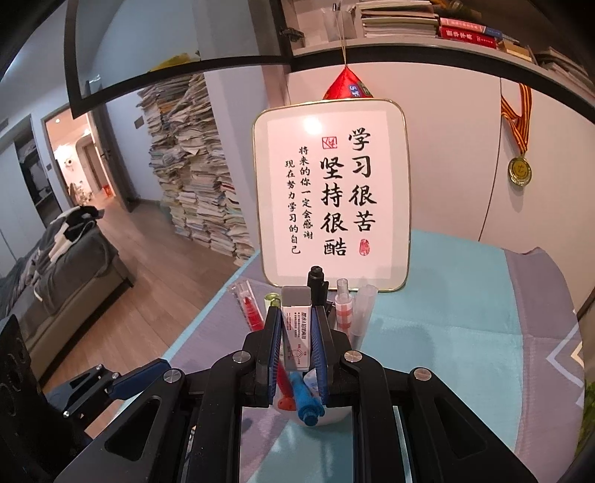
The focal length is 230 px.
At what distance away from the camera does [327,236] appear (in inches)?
10.98

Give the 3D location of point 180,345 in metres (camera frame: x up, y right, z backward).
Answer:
(-0.122, -0.153, -0.260)

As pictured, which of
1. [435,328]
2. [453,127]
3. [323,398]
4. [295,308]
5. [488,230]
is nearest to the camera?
[323,398]

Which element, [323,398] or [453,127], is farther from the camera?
[453,127]

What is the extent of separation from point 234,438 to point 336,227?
0.251m

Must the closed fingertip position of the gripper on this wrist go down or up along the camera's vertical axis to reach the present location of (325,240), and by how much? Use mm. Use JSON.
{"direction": "up", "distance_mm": 53}

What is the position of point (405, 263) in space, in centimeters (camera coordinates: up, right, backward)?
(-1.2, 13.6, -26.1)

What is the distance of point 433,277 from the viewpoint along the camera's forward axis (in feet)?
0.917

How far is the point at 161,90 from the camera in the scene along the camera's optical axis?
79.0 centimetres

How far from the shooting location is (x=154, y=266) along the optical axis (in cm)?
134.0

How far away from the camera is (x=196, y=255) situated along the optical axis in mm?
1356

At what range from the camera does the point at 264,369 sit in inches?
2.93

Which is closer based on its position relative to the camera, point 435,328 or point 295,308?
point 295,308

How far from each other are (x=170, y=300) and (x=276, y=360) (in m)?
1.206

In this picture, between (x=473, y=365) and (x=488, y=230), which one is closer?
(x=473, y=365)

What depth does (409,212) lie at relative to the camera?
245 millimetres

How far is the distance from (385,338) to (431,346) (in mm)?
56

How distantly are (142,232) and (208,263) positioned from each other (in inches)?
43.22

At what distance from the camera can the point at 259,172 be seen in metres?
0.281

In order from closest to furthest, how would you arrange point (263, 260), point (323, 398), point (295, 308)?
1. point (323, 398)
2. point (295, 308)
3. point (263, 260)

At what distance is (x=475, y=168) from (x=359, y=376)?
53.5 cm

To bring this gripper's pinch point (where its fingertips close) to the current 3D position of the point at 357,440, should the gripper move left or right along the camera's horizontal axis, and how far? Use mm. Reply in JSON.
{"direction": "right", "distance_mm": 16}

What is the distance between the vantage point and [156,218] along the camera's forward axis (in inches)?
78.01

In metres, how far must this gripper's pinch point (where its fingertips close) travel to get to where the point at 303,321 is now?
0.010

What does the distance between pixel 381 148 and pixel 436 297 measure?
198 mm

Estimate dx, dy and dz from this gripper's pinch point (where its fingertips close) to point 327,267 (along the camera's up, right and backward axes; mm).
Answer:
(19, 39, -160)

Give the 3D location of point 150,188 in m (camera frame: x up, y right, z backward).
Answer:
(0.759, -1.677, -2.182)
